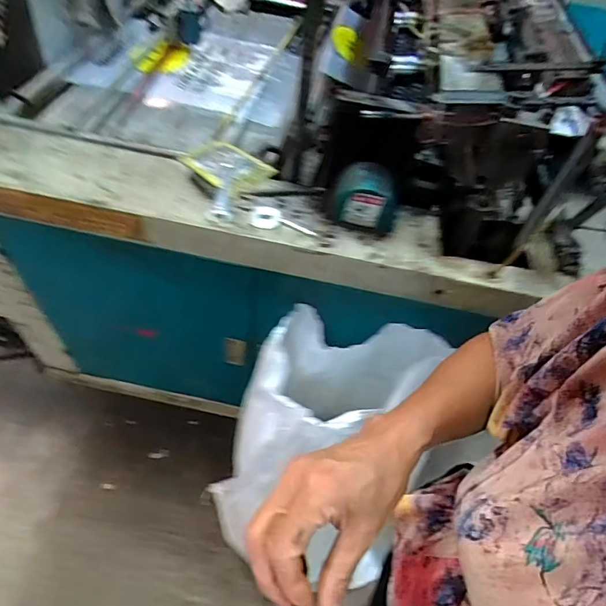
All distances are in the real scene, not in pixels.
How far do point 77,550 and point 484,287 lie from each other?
4.138ft

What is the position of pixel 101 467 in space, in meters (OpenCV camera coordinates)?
(-0.620, 0.508, 1.327)

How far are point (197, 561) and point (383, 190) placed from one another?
3.665 feet

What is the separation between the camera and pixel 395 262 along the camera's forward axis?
702 millimetres

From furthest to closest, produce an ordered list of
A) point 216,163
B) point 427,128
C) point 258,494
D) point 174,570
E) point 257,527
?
point 174,570 > point 258,494 > point 216,163 > point 427,128 > point 257,527

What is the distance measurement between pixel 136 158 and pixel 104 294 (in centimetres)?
30.7

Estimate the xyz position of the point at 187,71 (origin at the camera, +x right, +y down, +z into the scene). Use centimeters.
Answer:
(-31.9, -64.3, 119.4)

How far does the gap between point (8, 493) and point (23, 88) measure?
44.01 inches

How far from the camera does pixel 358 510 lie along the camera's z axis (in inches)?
10.84

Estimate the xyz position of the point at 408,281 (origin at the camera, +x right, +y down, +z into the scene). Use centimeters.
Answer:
(17.5, -3.5, 71.7)

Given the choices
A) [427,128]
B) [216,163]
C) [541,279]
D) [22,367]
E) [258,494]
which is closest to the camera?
[427,128]

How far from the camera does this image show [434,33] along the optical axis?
2.363 feet

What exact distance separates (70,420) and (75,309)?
55.1cm

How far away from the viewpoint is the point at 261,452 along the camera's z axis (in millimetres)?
878

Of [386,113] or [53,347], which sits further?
[53,347]

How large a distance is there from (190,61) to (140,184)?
0.642 meters

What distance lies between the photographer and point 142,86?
1082 mm

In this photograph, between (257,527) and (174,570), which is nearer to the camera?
(257,527)

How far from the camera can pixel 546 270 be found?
71.6 cm

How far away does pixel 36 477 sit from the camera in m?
1.293

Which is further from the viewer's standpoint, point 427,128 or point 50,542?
point 50,542

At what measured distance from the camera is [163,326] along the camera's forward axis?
3.270ft

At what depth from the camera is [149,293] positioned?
899 millimetres
